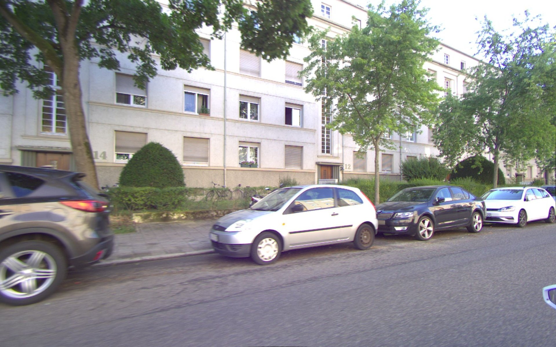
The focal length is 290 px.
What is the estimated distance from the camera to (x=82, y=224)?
3.73m

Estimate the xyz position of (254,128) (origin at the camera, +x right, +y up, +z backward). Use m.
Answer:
(-1.76, 3.07, -19.43)

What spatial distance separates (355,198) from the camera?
6.39 meters

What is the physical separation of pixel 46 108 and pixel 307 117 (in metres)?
16.2

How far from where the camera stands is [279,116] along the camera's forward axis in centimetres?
2061

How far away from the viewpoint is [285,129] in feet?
68.0

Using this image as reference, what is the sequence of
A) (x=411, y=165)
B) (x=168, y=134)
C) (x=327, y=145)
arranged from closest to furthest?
(x=168, y=134), (x=411, y=165), (x=327, y=145)

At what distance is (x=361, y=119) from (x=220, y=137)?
9.25m

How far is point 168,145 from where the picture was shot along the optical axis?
54.4ft

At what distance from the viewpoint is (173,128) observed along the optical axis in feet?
54.9

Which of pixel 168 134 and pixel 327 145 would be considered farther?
pixel 327 145

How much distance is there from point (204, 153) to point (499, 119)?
763 inches

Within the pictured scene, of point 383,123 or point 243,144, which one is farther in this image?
point 243,144

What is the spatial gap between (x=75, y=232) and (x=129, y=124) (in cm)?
1361

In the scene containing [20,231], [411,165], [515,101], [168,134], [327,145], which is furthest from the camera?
[327,145]

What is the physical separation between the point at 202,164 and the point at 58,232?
14.4 m

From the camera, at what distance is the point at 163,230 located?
894 cm

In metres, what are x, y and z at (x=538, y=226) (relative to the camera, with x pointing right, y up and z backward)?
(9.13, -1.74, -10.06)

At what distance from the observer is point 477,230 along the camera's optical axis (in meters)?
8.84

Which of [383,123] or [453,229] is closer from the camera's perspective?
[453,229]

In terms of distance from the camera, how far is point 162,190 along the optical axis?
36.4ft

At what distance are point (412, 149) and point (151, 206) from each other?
85.1ft

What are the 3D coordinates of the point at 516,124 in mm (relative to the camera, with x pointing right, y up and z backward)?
(15637, 3248, -18836)
